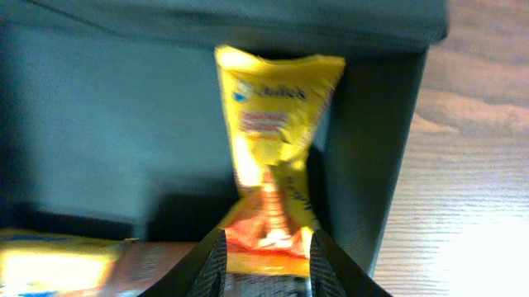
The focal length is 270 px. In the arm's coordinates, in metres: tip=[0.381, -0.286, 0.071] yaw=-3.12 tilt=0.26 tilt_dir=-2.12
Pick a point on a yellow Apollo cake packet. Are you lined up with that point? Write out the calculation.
Yellow Apollo cake packet: at (276, 91)
Spot straight below the gripper: (255, 206)
Gap right in the image ≈ 0.012 m
Gap up in the image ≈ 0.052 m
Image right, in the arm's axes = (cos(yaw), sin(yaw)) = (cos(-3.12), sin(-3.12)) = (-1.000, -0.022)
Image up, in the arm's axes = (-sin(yaw), cos(yaw)) = (0.022, -1.000)
Move = gap right × image right + gap up × image up = 0.012 × (-1.000, -0.022) + 0.052 × (0.022, -1.000) = (-0.011, -0.052) m
New position = tip + move = (0.381, -0.286) + (-0.011, -0.052) = (0.370, -0.338) m
Length of the move = √((-0.011)² + (-0.052)²) = 0.053 m
Lined up (within 0.02 m)? 0.053 ≥ 0.02, so no
